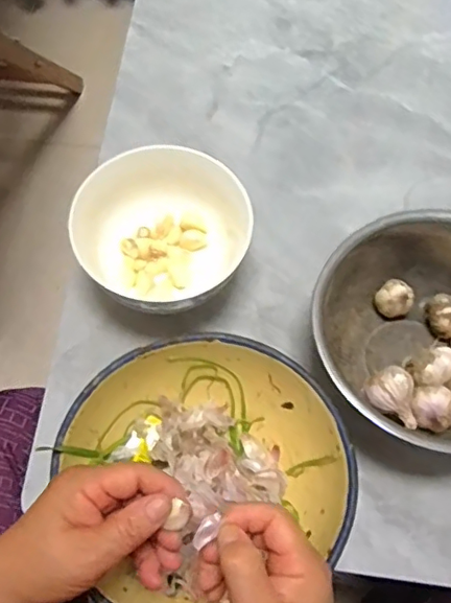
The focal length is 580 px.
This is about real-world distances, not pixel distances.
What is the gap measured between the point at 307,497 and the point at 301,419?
2.17 inches

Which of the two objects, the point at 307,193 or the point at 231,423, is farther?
the point at 307,193

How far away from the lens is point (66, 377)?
48.6 centimetres

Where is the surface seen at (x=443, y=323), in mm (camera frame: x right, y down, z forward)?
(174, 20, 489)

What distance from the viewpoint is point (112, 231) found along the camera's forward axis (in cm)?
49.9

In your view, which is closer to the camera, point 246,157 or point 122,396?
point 122,396

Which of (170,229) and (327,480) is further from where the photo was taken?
(170,229)

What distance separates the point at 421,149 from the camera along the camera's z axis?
1.957 feet

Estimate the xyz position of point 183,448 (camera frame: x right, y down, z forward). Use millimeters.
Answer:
(-31, 107, 414)

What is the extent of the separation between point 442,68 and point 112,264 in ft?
1.330

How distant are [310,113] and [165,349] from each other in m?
0.324

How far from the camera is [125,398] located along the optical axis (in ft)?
1.382

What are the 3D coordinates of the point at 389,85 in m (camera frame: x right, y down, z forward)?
(0.163, -0.214, 0.635)

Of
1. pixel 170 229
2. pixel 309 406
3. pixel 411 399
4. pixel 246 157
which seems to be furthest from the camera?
pixel 246 157

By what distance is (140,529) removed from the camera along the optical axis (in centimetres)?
28.9

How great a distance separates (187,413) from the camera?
43.3 centimetres

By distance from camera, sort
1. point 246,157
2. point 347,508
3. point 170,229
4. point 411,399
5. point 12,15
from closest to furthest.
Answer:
point 347,508, point 411,399, point 170,229, point 246,157, point 12,15

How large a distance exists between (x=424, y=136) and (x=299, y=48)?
0.537 ft

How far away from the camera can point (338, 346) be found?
1.608 ft

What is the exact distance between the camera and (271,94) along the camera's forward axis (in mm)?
624

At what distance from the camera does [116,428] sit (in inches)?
16.45

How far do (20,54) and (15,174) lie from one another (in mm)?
270

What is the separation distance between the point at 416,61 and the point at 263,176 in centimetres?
21.8
